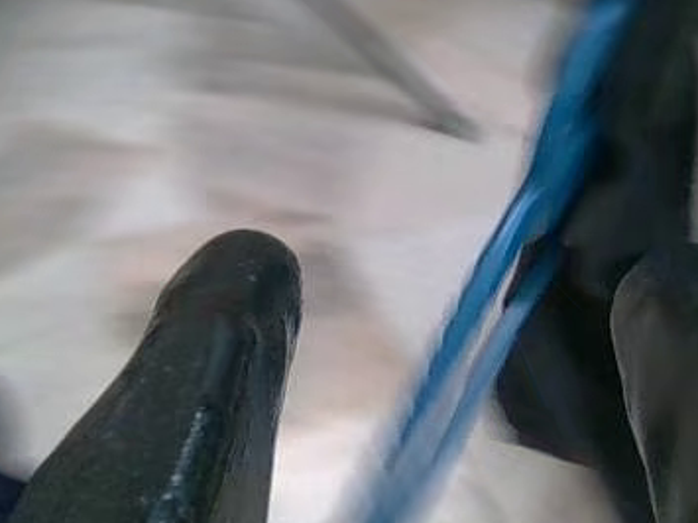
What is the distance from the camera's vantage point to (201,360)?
0.069 m

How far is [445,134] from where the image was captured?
103.7 cm

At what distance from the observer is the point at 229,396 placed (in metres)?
0.067

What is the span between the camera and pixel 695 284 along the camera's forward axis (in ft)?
0.270

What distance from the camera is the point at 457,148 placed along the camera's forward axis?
40.28 inches

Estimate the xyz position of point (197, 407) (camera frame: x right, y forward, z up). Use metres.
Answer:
(-0.012, 0.064, -0.012)

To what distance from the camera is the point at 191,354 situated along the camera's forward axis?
69 millimetres

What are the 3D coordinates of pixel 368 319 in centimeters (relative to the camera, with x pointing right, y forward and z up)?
(2.6, 94.7, -7.0)

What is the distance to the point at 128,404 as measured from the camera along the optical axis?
0.213 ft

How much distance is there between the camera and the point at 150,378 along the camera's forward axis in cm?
6.7

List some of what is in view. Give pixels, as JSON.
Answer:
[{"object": "blue hanger bar", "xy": [522, 238]}]
